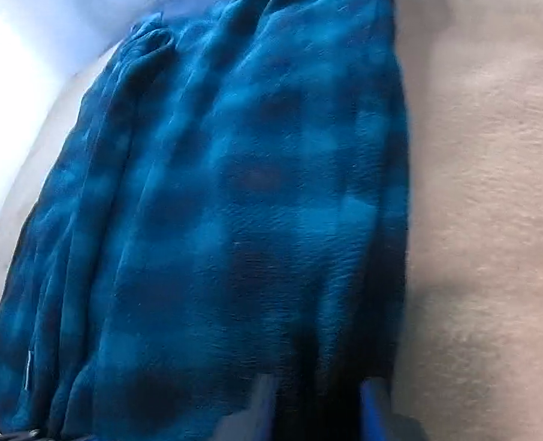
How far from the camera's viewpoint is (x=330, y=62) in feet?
0.597

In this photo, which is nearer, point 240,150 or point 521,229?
point 521,229

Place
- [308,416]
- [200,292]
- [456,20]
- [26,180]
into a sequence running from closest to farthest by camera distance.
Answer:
[308,416] → [200,292] → [456,20] → [26,180]

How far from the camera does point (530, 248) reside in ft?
0.363

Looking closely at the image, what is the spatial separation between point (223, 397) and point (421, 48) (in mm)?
215

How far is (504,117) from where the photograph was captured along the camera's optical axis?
0.147 m

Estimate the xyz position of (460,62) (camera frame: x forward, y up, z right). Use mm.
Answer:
(178, 95, 103)

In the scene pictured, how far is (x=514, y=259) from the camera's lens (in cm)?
11.2

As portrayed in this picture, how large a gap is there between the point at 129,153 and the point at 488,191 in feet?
0.793

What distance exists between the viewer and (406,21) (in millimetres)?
220

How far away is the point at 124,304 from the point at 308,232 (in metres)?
0.095

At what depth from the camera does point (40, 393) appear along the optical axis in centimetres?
19.1

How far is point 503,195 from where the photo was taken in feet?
0.412

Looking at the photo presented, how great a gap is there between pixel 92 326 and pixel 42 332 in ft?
0.172

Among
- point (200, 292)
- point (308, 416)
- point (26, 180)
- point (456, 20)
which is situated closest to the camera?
point (308, 416)

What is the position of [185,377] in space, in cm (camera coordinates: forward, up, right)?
(13.0, -5.9, -3.4)

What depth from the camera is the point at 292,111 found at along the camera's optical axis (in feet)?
0.567

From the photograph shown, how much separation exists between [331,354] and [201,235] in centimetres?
8.1

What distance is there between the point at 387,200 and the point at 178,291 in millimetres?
94

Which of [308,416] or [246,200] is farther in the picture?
[246,200]

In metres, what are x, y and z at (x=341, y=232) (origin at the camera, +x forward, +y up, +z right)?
(0.129, -0.004, 0.024)

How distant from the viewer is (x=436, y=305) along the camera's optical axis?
4.73 inches

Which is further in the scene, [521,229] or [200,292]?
[200,292]
